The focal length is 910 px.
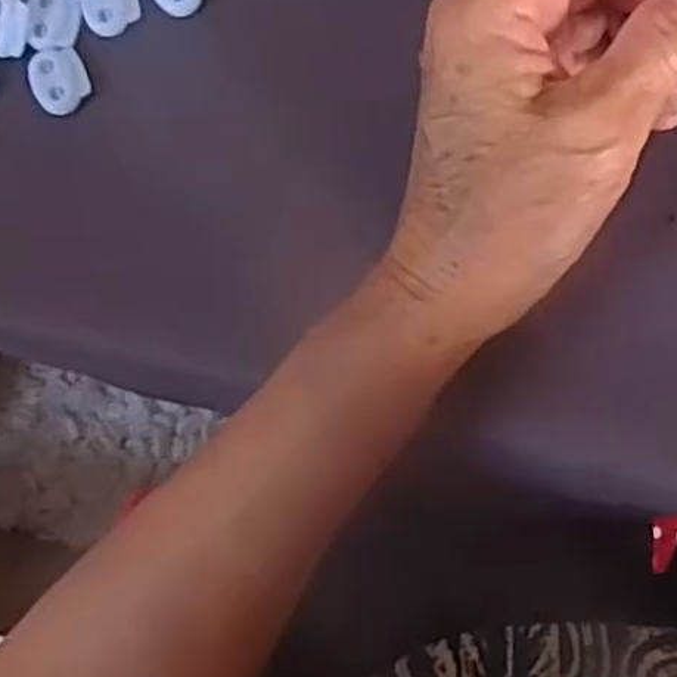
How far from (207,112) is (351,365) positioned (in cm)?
13.0

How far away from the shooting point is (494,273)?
23.0 centimetres

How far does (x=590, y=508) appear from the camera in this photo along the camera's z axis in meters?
0.305

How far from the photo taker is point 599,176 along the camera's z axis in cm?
22.2

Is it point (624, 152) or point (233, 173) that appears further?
point (233, 173)

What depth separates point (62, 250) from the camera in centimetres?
33.5

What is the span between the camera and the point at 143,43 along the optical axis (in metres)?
0.328

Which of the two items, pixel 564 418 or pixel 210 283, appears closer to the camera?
pixel 564 418

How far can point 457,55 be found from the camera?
0.226 metres

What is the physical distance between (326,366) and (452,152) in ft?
0.221

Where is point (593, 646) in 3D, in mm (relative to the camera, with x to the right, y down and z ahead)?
(91, 109, 310)

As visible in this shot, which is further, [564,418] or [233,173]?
[233,173]

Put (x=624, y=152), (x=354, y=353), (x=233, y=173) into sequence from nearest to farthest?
(x=624, y=152)
(x=354, y=353)
(x=233, y=173)

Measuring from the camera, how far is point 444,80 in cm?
23.0

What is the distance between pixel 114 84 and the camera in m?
0.330

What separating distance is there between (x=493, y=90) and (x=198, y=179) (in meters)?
0.141

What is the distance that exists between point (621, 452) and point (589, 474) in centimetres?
1.3

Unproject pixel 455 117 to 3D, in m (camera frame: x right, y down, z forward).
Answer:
(0.030, -0.056, 0.229)

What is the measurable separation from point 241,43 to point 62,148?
0.237 feet

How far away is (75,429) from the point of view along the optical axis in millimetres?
788

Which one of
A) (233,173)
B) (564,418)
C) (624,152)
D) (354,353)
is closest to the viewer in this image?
(624,152)

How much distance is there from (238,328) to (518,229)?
0.470 feet

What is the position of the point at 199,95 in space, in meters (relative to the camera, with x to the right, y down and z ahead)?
(-0.047, -0.086, 0.330)
